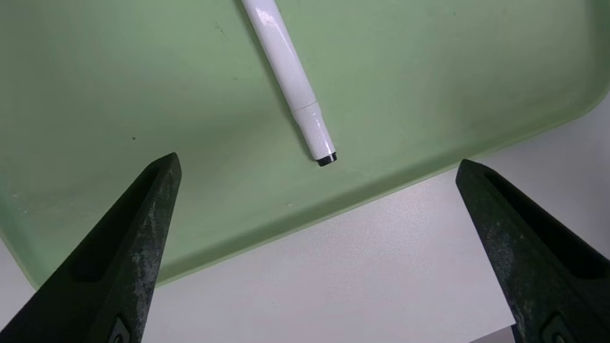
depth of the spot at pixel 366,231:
24.7 cm
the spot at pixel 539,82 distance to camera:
24.1 cm
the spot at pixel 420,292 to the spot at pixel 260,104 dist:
16.9 cm
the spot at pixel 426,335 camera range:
27.1 cm
